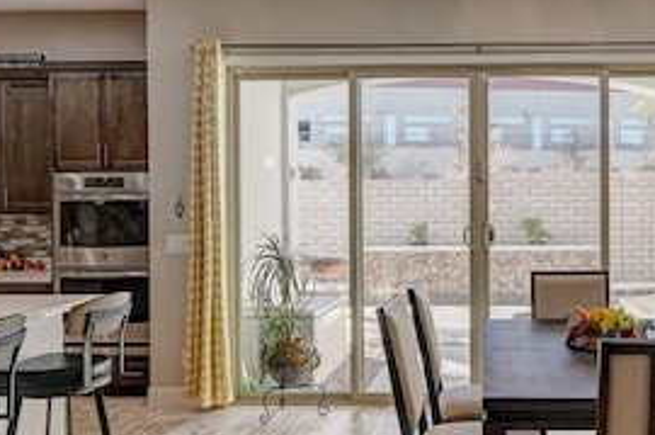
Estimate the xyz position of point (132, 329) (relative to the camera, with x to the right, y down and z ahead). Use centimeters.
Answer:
(-135, 80, 590)

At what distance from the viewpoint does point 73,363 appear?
382 centimetres

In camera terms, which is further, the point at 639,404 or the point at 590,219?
the point at 590,219

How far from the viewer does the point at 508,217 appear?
17.1 ft

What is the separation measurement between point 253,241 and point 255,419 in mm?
1240

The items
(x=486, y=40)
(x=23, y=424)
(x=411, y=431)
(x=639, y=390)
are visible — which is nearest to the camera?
(x=639, y=390)

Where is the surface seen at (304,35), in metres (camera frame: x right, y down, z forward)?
(-0.13, -1.25, 5.37)

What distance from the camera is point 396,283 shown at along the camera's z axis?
214 inches

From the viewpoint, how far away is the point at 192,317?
5459 millimetres

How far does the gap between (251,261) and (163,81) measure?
1376 mm

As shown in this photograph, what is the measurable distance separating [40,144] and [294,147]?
200cm

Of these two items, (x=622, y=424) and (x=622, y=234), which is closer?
(x=622, y=424)

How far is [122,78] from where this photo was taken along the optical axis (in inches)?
232

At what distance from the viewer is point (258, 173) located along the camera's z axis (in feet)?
18.7

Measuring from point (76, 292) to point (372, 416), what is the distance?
237cm

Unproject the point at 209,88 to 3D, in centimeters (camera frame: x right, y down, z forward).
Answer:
(-75, -87, 540)

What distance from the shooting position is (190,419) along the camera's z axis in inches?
209

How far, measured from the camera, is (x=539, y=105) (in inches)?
204

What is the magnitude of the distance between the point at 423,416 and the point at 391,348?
62 cm

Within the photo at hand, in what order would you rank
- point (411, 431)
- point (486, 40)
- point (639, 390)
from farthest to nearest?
point (486, 40) > point (411, 431) > point (639, 390)

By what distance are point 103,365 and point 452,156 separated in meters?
2.61

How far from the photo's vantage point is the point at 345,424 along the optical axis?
196 inches

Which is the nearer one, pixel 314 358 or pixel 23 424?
pixel 23 424
